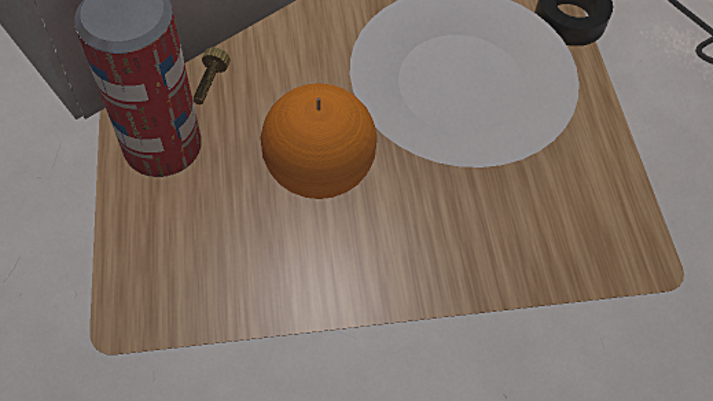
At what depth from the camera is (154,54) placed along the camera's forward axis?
441mm

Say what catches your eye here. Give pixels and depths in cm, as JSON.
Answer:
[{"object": "bolt", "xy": [213, 66], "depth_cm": 57.6}, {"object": "can", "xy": [140, 74], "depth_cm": 44.8}]

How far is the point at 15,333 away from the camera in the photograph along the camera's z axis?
1.590 feet

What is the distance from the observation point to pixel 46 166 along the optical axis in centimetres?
54.4

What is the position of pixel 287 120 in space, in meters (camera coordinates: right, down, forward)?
(-0.042, -0.049, 0.490)

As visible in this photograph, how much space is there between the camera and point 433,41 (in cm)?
60.6

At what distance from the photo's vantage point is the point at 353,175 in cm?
50.0

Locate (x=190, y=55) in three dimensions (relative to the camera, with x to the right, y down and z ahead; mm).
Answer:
(-122, -107, 590)

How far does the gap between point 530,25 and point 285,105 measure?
21.8 cm

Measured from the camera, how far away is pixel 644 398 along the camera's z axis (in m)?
0.477

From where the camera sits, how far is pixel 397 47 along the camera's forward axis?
1.957 ft

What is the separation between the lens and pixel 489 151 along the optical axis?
54.5 cm
